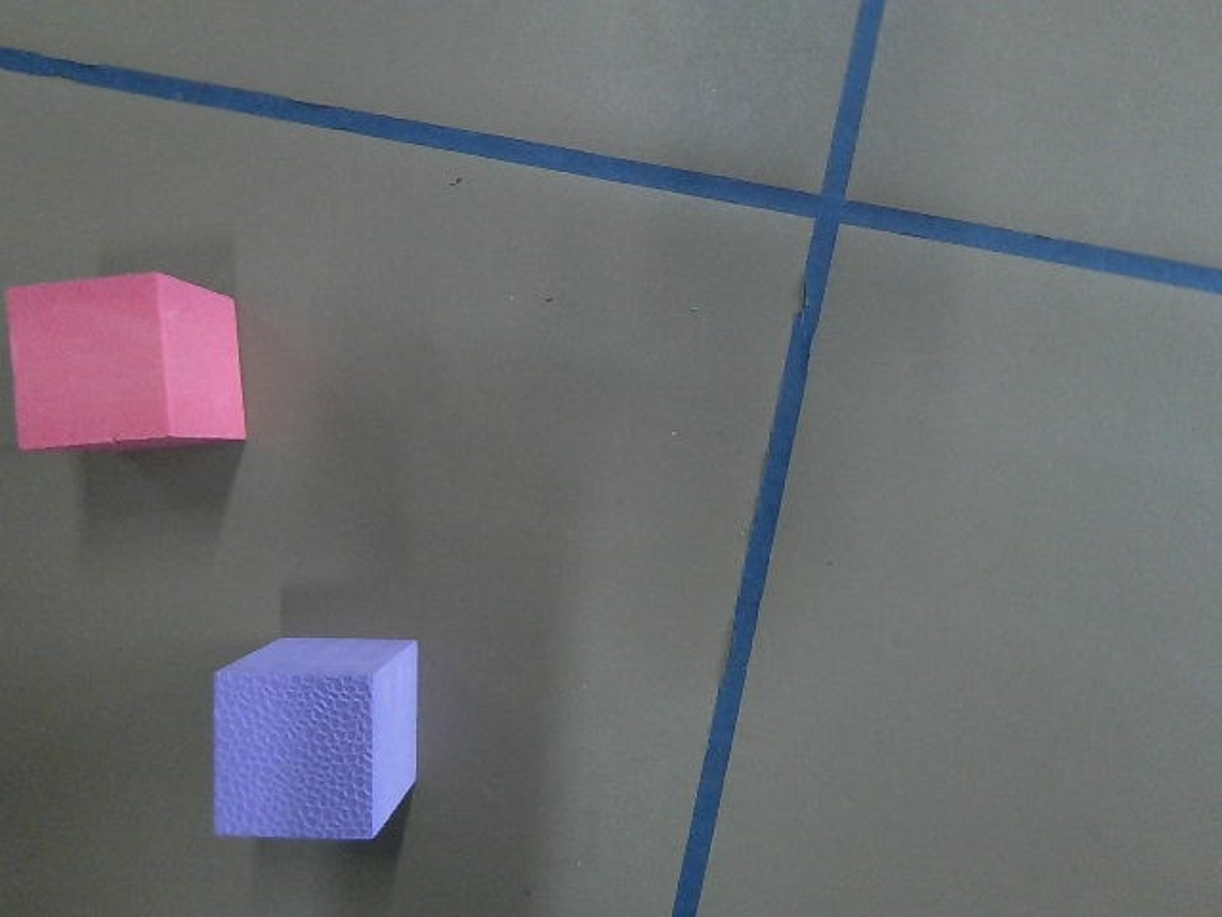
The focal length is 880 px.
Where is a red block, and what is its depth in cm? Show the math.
Position in the image: (128, 360)
Edges: (121, 275), (130, 443)
Size in the image = √((130 - 121)² + (443 - 275)²) = 168 px
True size ≈ 6.3 cm
Distance = focal length · true size / size in the image = 880 · 6.3 / 168 = 33.0 cm
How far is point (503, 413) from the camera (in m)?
0.38
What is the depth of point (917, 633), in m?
0.37
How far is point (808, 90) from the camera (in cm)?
37.5
